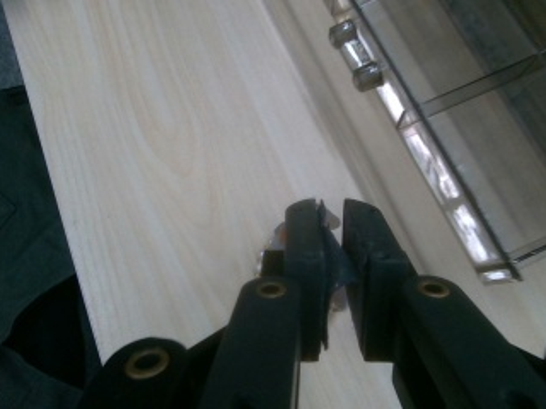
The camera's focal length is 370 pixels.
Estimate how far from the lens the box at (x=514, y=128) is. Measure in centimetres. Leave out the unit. 18.9
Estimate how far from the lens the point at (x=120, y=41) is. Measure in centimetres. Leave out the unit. 21.5
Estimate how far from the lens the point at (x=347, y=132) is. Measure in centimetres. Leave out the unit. 20.0
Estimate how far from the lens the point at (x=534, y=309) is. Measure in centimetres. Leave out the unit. 17.3
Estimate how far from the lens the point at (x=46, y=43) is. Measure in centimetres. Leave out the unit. 21.4
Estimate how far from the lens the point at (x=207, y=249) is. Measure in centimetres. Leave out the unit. 18.0
